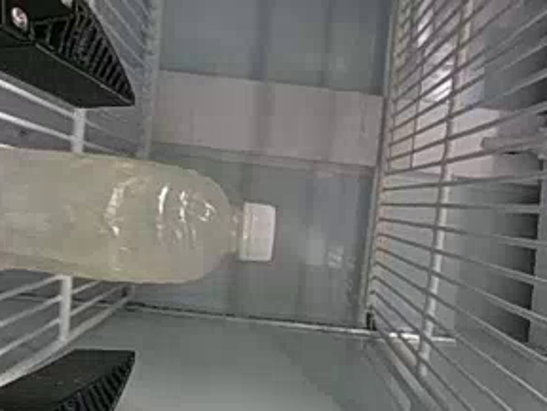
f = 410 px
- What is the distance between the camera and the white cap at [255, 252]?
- Around 21.5 centimeters.
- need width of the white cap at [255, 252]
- The white cap at [255, 252]: about 1.7 centimeters.
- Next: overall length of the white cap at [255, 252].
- My estimate is 2.9 centimeters.
